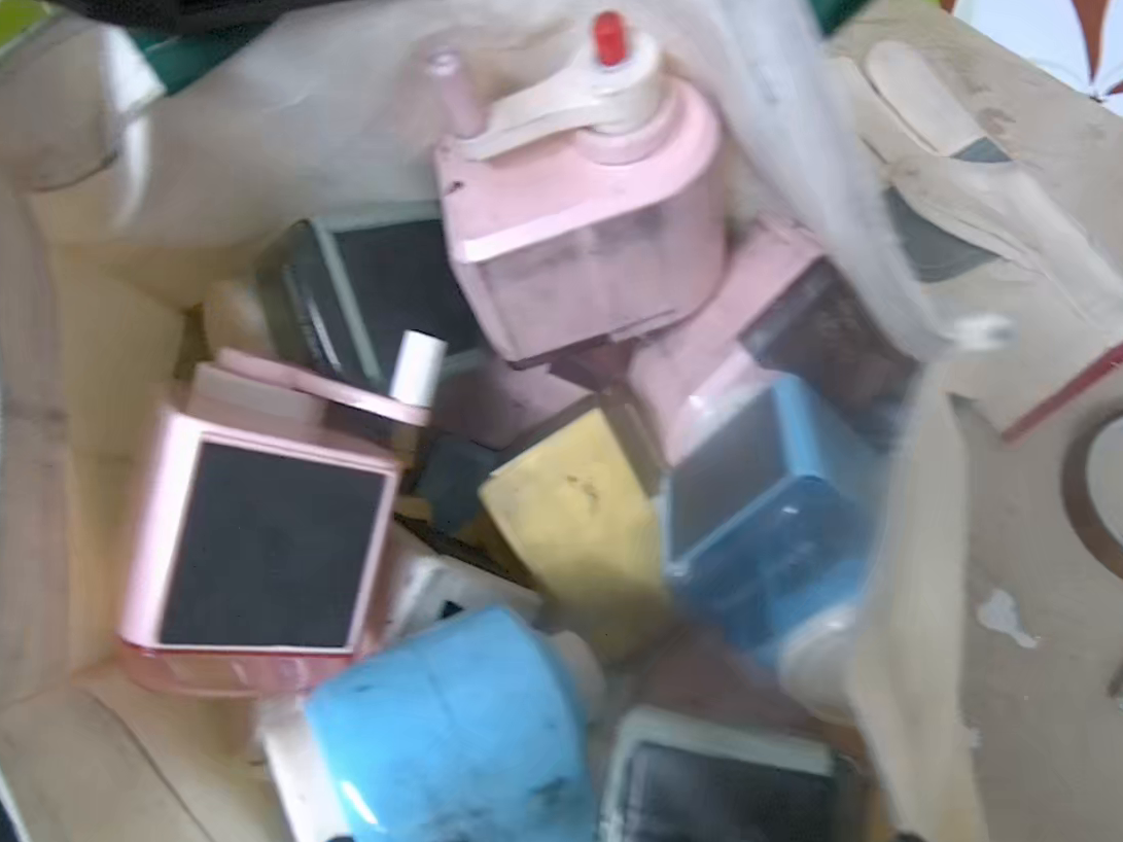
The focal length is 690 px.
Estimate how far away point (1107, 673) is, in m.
0.331
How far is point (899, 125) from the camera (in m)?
0.436
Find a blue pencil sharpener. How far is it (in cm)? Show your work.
Position in the image: (772, 496)
Edge pixels: (689, 611), (861, 439)
Size in the image = √((861 - 689)² + (611 - 439)²) = 243 px
True size ≈ 6.7 cm
Distance = focal length × true size / size in the image = 690 × 6.7 / 243 = 19.0 cm
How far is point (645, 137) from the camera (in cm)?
20.2
